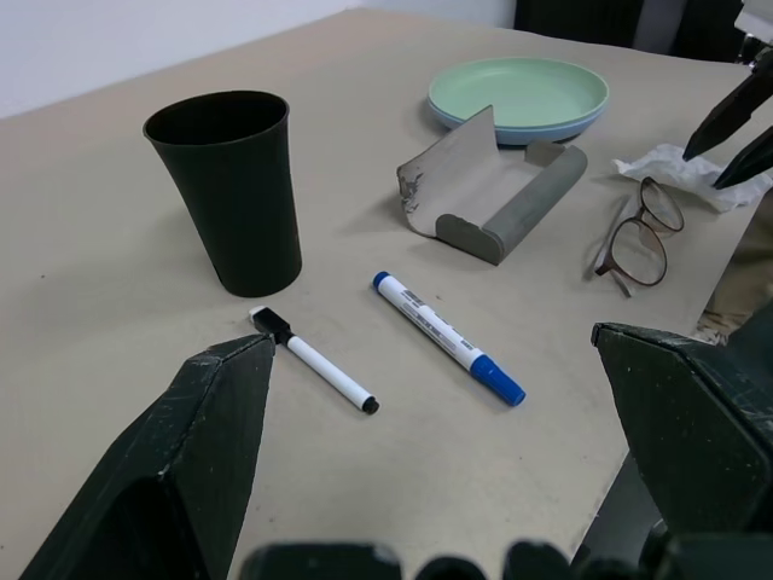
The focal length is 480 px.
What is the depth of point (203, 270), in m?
0.34
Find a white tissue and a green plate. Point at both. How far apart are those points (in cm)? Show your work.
White tissue: pixel (693, 175), depth ≈ 39.4 cm
Green plate: pixel (533, 93), depth ≈ 54.6 cm
Difference in the image plane ≈ 15.9 cm
Depth difference = 54.6 - 39.4 = 15.2 cm
Total distance = √(difference in the image plane² + depth difference²) = √(15.9² + 15.2²) = 22.0 cm
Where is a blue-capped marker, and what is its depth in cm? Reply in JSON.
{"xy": [471, 357], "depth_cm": 26.1}
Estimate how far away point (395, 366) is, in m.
0.27
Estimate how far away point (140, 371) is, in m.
0.28
